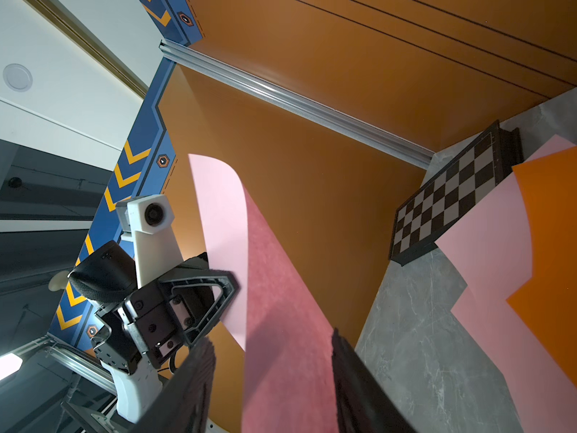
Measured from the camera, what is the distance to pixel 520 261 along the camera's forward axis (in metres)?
0.360

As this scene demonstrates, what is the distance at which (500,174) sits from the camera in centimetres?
40.6

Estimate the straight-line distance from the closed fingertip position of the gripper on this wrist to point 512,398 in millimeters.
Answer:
364

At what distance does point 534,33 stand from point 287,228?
0.622 meters

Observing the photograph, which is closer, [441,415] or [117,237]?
[441,415]

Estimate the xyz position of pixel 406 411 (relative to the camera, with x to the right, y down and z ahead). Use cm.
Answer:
(20.3, 31.7, 44.4)

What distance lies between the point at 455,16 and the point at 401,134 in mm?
380

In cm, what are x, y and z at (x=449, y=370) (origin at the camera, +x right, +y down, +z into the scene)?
(24.6, 22.0, 39.6)

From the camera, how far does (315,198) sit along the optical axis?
2.614 feet

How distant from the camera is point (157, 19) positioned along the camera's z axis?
0.689 meters

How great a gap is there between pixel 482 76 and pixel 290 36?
38.5 centimetres

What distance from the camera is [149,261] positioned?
227 mm

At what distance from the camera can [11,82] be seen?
1.230 m

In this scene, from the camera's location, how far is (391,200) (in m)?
0.796

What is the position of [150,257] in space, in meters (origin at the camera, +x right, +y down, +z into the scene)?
(-0.135, 0.037, 0.228)

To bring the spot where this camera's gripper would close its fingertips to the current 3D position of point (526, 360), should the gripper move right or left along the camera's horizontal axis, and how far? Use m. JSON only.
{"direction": "right", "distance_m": 0.280}

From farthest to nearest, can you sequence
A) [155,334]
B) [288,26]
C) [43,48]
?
[43,48]
[288,26]
[155,334]

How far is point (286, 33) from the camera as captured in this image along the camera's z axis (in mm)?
541

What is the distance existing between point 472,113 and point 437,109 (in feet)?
0.214

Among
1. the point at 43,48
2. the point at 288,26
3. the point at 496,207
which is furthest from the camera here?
the point at 43,48

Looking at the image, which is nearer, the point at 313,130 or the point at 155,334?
the point at 155,334

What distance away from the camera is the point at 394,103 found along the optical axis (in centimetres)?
62.5

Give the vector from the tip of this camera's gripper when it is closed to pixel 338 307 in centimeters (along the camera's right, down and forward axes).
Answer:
(16.2, 21.9, 68.9)

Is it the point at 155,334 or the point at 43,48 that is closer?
the point at 155,334

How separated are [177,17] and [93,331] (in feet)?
3.146

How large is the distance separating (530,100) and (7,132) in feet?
7.509

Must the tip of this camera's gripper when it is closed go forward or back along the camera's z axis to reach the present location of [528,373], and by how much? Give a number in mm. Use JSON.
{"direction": "forward", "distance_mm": 202}
